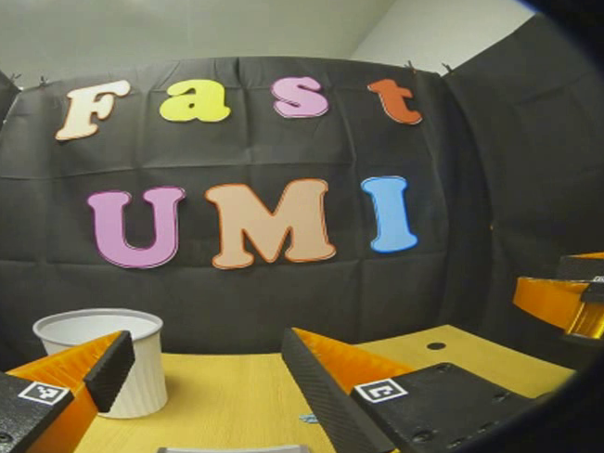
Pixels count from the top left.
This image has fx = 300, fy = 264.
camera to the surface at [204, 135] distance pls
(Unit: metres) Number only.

0.50

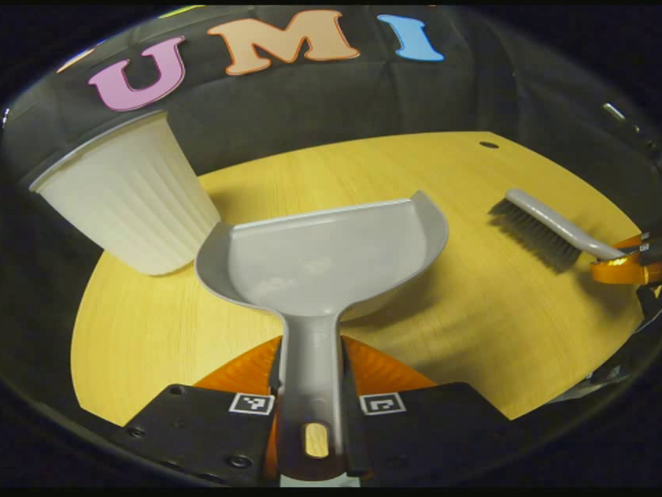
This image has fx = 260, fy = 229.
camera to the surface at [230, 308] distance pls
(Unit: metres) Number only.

0.25

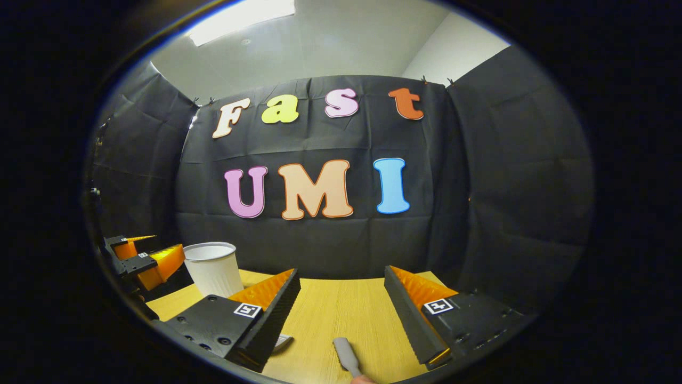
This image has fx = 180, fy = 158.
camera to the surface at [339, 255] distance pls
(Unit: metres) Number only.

0.52

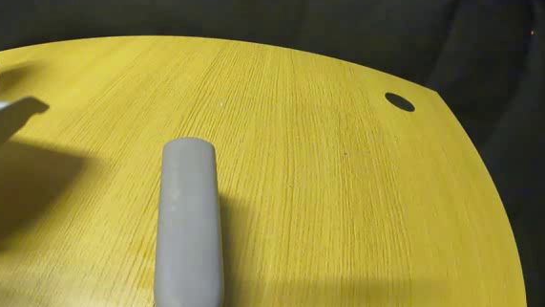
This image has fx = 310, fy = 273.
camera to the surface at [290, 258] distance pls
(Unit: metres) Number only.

0.19

